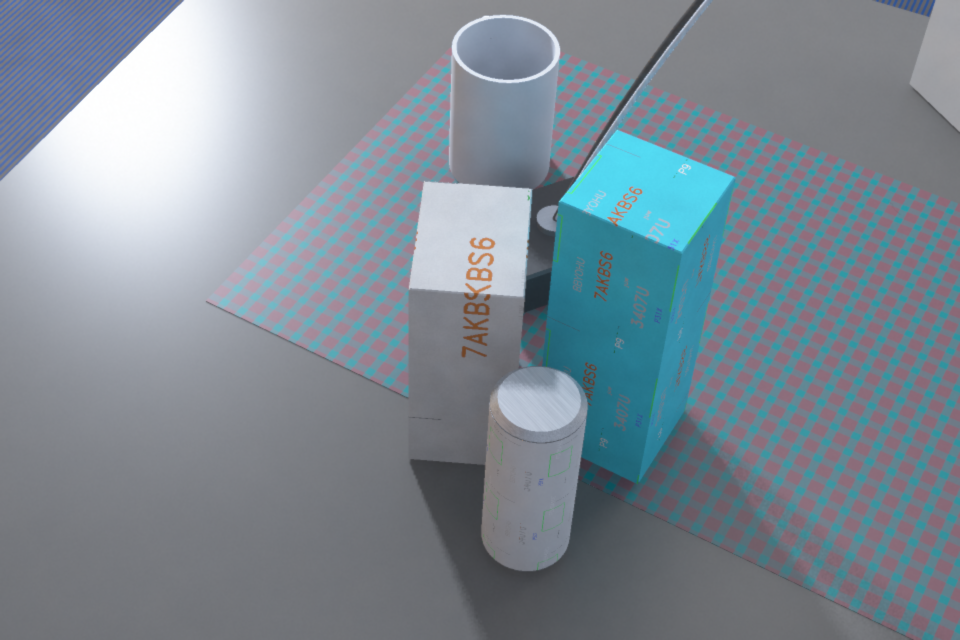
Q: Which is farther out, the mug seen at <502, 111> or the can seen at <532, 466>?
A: the mug
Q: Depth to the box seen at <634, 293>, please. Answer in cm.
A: around 83.6 cm
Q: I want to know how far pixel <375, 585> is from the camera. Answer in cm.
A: around 89.6 cm
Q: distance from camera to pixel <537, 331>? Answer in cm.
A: around 103.3 cm
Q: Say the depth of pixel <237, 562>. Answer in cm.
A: around 90.3 cm
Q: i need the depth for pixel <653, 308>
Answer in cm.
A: around 83.6 cm
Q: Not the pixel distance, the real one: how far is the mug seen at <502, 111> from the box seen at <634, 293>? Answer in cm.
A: around 26.6 cm
